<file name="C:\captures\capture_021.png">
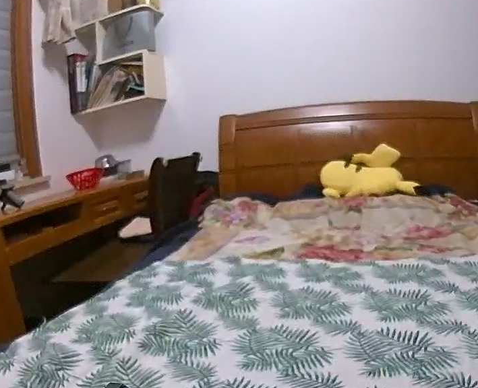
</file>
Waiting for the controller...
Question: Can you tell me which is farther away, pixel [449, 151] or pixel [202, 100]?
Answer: Pixel [202, 100].

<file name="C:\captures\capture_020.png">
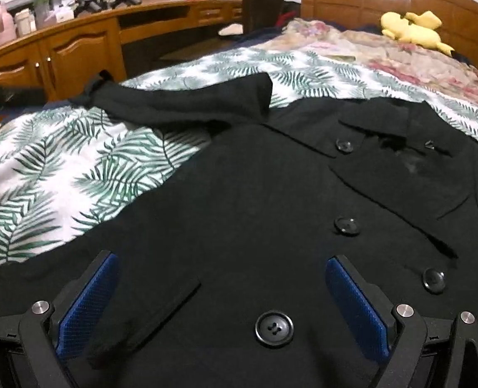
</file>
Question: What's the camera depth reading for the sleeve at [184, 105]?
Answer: 0.35 m.

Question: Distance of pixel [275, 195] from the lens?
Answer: 0.22 m.

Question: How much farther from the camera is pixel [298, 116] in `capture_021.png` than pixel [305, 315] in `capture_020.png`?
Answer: 2.07 m.

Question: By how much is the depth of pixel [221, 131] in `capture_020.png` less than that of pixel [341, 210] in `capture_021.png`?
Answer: 1.47 m.

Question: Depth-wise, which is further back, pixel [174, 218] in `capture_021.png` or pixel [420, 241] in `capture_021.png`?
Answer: Pixel [174, 218] in `capture_021.png`.

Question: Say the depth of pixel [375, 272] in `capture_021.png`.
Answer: 1.03 m.

